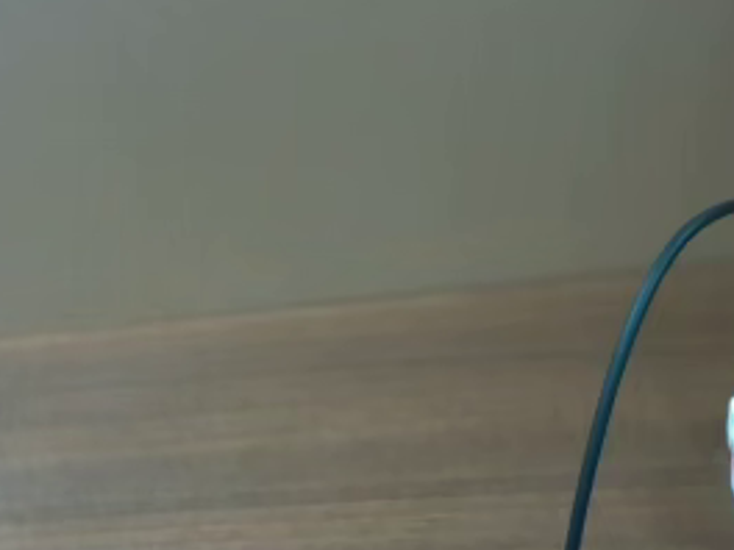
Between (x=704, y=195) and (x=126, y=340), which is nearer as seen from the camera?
(x=704, y=195)

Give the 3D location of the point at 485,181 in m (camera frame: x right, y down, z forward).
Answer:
(0.079, -0.061, 0.605)

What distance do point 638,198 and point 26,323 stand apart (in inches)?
17.53

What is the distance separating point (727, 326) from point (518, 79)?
0.200 metres

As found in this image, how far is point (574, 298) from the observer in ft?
1.945

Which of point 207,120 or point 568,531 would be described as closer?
point 568,531

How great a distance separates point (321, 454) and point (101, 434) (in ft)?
0.463

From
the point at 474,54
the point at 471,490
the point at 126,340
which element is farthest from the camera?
the point at 126,340

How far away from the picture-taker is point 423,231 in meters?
0.623

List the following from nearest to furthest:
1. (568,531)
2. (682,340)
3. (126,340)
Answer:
(568,531), (682,340), (126,340)

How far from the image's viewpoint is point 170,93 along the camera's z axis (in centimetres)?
59.7

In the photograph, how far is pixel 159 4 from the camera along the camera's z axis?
1.885 ft

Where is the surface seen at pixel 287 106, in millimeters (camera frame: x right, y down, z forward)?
(-50, -107, 595)

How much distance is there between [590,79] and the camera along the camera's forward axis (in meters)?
0.573

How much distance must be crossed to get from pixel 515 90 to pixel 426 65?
0.058 m

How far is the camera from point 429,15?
565mm

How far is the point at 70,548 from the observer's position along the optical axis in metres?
0.422

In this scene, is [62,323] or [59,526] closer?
[59,526]

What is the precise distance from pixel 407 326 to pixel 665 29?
0.799ft

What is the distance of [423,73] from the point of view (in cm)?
57.9

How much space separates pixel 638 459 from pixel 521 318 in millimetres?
174

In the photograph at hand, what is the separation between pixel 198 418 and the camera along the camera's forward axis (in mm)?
521

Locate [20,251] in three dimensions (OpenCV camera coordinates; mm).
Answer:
(-242, -15, 650)
